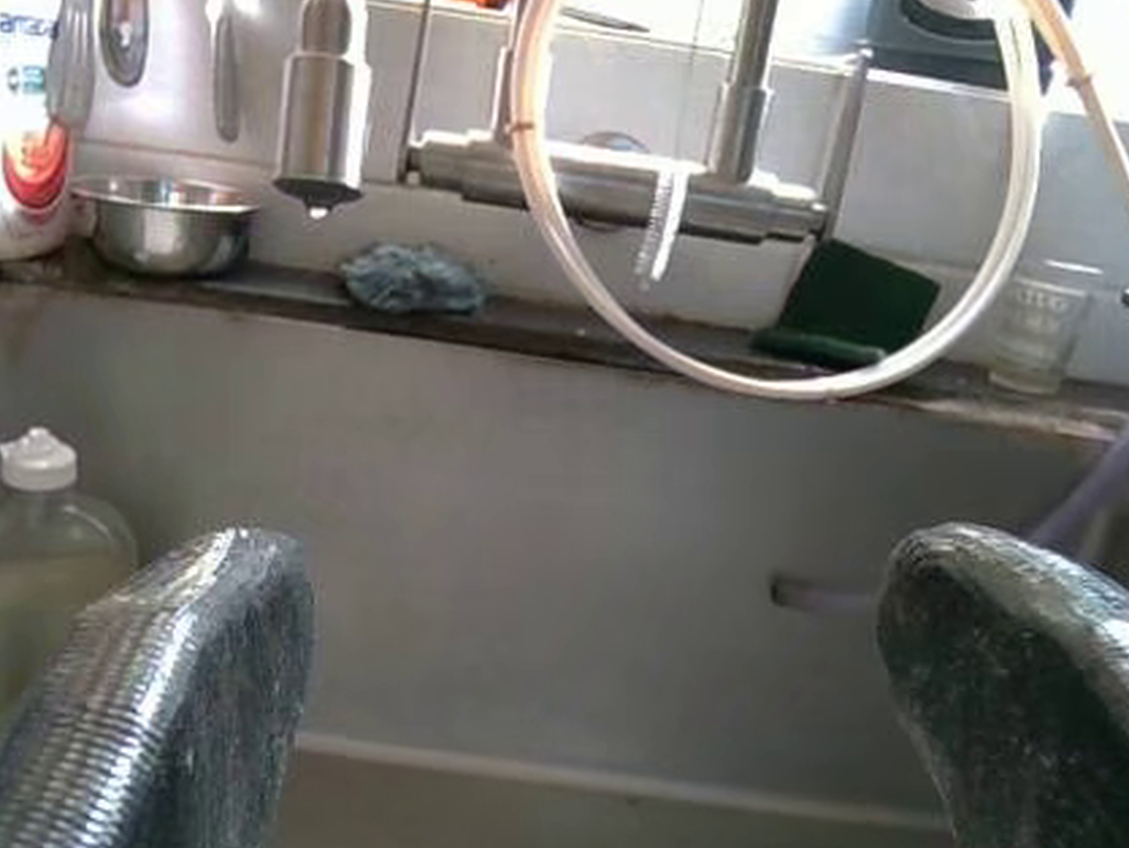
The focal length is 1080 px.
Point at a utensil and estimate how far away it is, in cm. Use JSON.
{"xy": [150, 223], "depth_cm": 47.0}
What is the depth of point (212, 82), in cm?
49.9
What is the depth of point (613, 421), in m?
0.493
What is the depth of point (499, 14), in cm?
48.2
